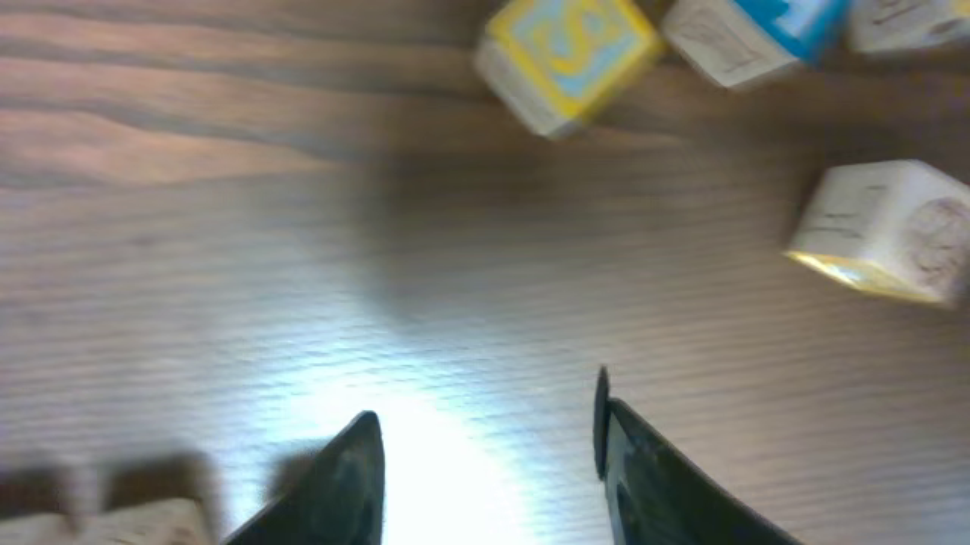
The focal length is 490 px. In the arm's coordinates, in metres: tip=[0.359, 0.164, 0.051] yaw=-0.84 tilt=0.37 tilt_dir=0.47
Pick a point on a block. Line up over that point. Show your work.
Block: pixel (884, 229)
Going straight down, the gripper lands at: (461, 367)
Error right in the picture ~ 0.112 m
Error up in the picture ~ 0.044 m
Picture right, in the arm's axes = (cos(yaw), sin(yaw)) = (cos(-0.84), sin(-0.84)) = (0.667, -0.745)
Picture up, in the arm's axes = (-sin(yaw), cos(yaw)) = (0.745, 0.667)
Move = error right * picture right + error up * picture up = 0.112 * (0.667, -0.745) + 0.044 * (0.745, 0.667) = (0.107, -0.054) m
Target = tip + move = (0.359, 0.164) + (0.107, -0.054) = (0.466, 0.110) m
Length of the move = sqrt(0.107**2 + (-0.054)**2) = 0.120 m
Lined up already (within 0.02 m)? 0.120 >= 0.02, so no
